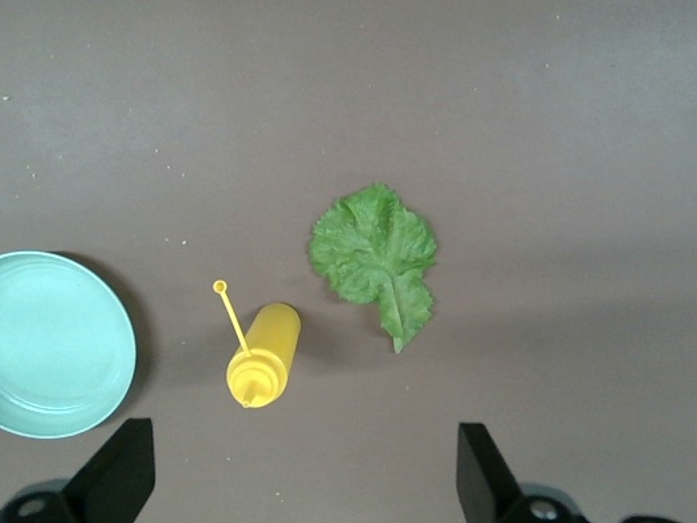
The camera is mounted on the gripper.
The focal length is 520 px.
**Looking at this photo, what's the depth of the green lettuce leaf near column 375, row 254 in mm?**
About 523 millimeters

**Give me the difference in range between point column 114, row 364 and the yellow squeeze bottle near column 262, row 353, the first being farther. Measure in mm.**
About 137 millimeters

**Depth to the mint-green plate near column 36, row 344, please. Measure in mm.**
About 543 millimeters

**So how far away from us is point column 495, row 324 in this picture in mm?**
About 546 millimeters

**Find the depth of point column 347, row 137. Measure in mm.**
About 511 millimeters

